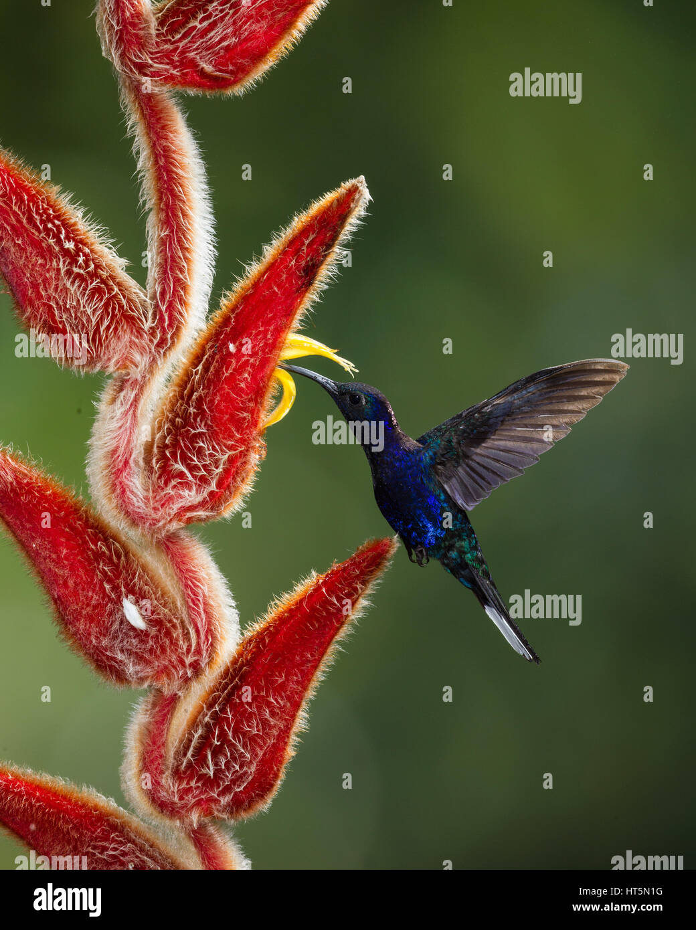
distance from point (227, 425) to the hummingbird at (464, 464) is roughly 197 millimetres
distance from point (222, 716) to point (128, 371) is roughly 99 millimetres
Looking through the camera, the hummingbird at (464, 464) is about 592 millimetres away.
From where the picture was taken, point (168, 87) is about 421 millimetres away.
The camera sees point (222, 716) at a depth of 417 millimetres.
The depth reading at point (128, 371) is 429 millimetres.
